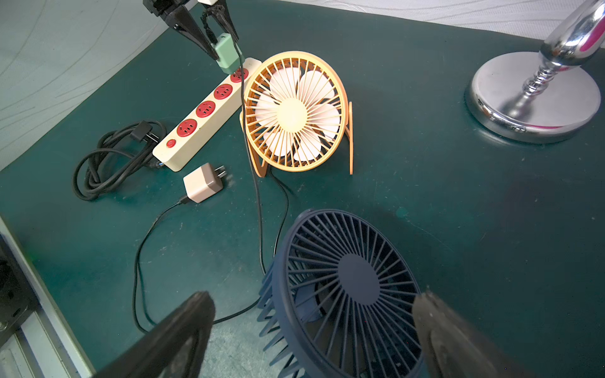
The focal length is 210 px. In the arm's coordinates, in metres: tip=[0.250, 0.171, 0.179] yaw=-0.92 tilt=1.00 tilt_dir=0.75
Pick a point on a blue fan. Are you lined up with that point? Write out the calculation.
Blue fan: at (347, 287)
Going straight down, the gripper lands at: (321, 310)
Error right in the image ~ 0.019 m
Error up in the image ~ 0.015 m
Image right, in the arm's axes = (cos(yaw), sin(yaw)) = (cos(-0.92), sin(-0.92)) = (0.606, -0.796)
Image up, in the arm's axes = (-sin(yaw), cos(yaw)) = (0.796, 0.606)
Move = error right * image right + error up * image up = 0.019 * (0.606, -0.796) + 0.015 * (0.796, 0.606) = (0.023, -0.006) m
Target = tip + move = (0.250, 0.171) + (0.023, -0.006) = (0.273, 0.165) m
Length of the move = sqrt(0.023**2 + (-0.006)**2) = 0.024 m
Lined up (within 0.02 m)? 0.024 >= 0.02, so no
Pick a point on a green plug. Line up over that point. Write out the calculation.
Green plug: at (227, 54)
Going straight down, the gripper lands at: (321, 310)
Error right in the image ~ -0.151 m
Error up in the image ~ 0.353 m
Image right, in the arm's axes = (cos(yaw), sin(yaw)) = (cos(-0.92), sin(-0.92)) = (0.606, -0.796)
Image up, in the arm's axes = (-sin(yaw), cos(yaw)) = (0.796, 0.606)
Move = error right * image right + error up * image up = -0.151 * (0.606, -0.796) + 0.353 * (0.796, 0.606) = (0.189, 0.334) m
Target = tip + move = (0.250, 0.171) + (0.189, 0.334) = (0.439, 0.505) m
Length of the move = sqrt(0.189**2 + 0.334**2) = 0.384 m
Lined up already (within 0.02 m)? 0.384 >= 0.02, so no
